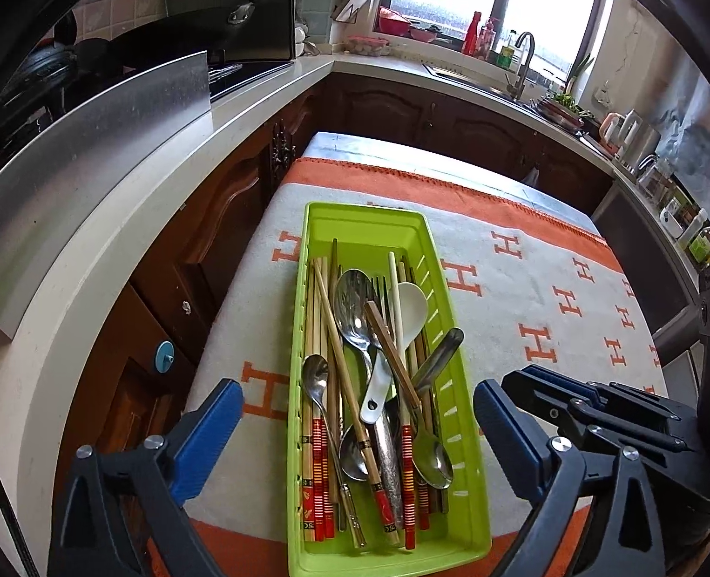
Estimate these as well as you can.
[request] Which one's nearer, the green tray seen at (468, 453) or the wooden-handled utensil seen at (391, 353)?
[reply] the green tray
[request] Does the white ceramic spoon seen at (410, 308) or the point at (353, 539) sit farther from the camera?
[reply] the white ceramic spoon seen at (410, 308)
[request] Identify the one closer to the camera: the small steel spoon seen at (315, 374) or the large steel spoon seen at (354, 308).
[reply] the small steel spoon
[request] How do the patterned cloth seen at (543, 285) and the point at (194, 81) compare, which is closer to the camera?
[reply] the point at (194, 81)
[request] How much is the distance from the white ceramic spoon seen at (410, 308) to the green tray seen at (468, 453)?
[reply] 12.2 centimeters
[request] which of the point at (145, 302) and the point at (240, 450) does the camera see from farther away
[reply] the point at (145, 302)
